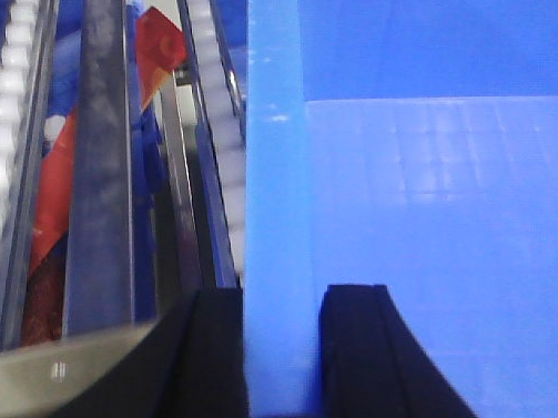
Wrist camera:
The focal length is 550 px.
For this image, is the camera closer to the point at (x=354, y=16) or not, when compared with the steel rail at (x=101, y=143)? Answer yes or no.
Yes.
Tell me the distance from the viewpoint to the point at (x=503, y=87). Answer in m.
0.318 metres.
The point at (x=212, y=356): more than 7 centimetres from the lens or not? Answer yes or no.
Yes.
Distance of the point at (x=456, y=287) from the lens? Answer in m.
0.284 metres.
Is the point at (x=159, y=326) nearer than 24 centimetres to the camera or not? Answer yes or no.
Yes.
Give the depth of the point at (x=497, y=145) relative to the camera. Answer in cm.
32.3 centimetres.
